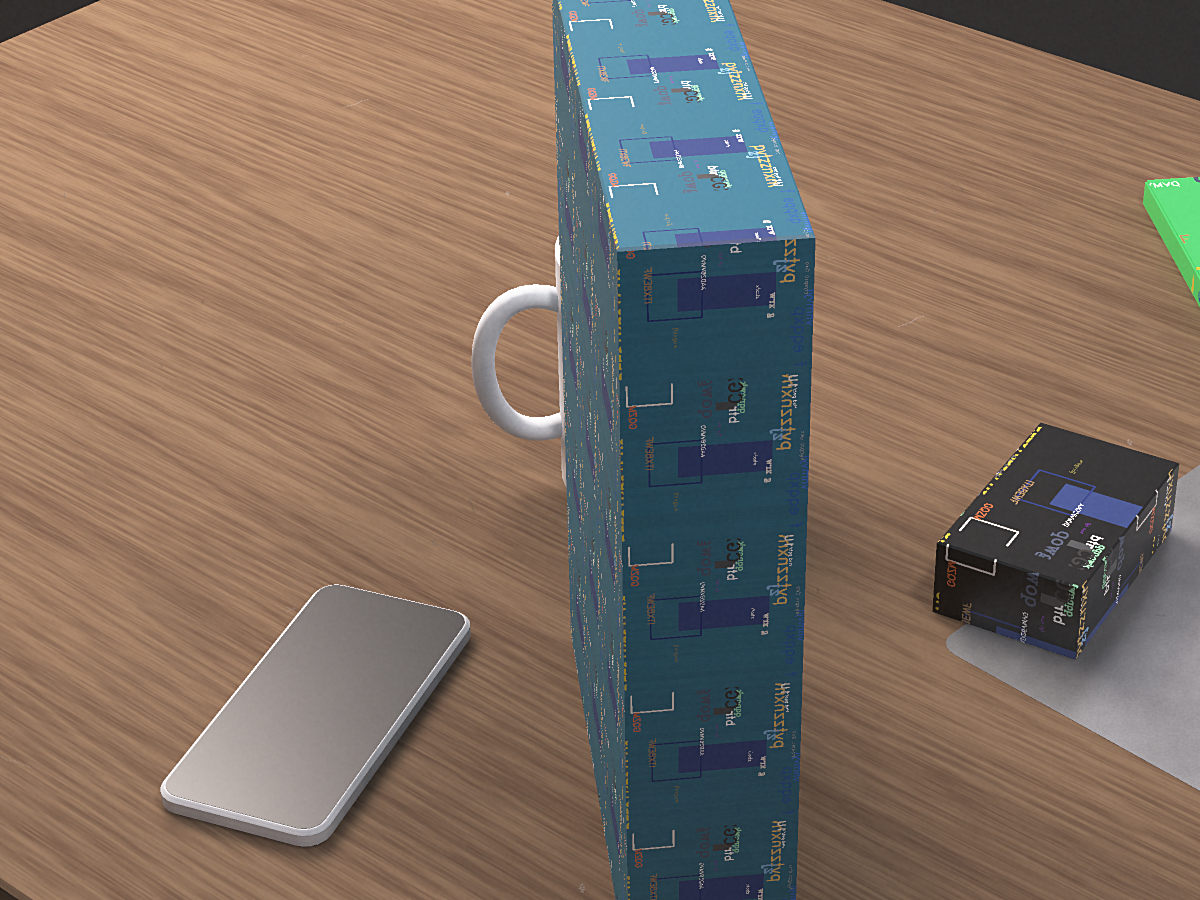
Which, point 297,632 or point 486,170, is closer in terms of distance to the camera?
point 297,632

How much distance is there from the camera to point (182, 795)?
100.0cm

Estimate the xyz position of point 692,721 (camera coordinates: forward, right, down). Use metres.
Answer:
(0.868, 0.029, 0.086)

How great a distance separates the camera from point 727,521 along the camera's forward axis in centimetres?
82.6

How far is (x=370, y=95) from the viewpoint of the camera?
1.495 m

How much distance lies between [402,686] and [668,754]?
0.663 ft

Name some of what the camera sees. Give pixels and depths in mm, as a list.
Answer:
- phone (317, 715): 1037 mm

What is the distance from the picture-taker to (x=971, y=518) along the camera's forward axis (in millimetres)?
1090

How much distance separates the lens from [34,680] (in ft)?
3.515

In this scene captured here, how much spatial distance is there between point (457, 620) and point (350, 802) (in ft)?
0.358

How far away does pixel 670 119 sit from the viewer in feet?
2.744

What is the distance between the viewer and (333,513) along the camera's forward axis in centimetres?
116.3

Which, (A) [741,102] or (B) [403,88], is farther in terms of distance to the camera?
(B) [403,88]

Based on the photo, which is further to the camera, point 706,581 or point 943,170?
point 943,170

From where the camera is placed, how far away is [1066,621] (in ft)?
3.485

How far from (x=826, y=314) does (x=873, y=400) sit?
7.8cm

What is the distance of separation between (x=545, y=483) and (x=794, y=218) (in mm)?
412

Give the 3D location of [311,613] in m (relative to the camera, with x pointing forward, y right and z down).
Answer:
(1.091, -0.115, 0.065)
